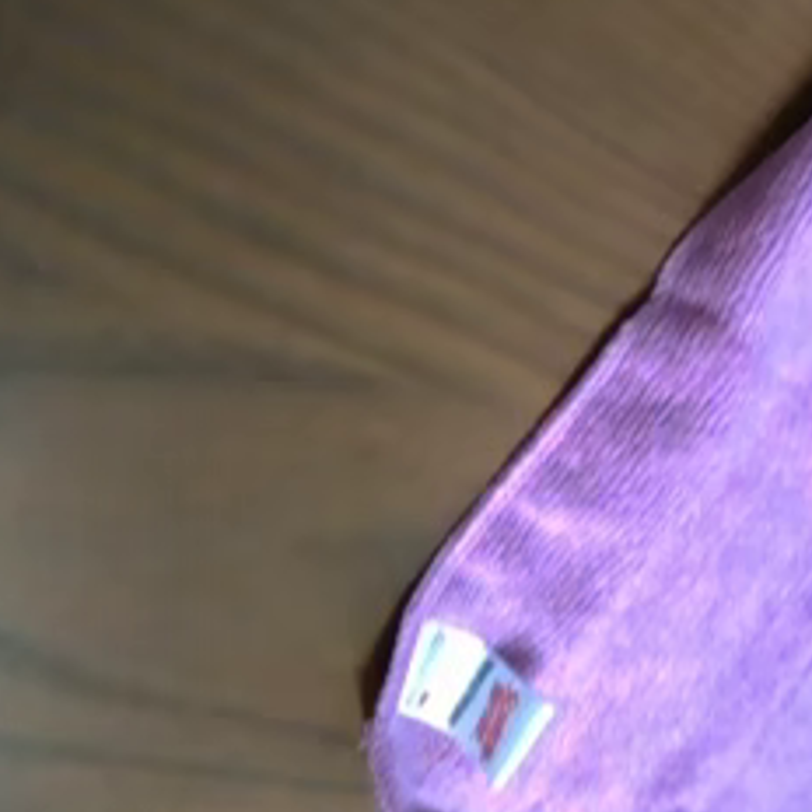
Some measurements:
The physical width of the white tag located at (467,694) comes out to 0.02 m.
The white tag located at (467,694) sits 0.25 m from the camera.
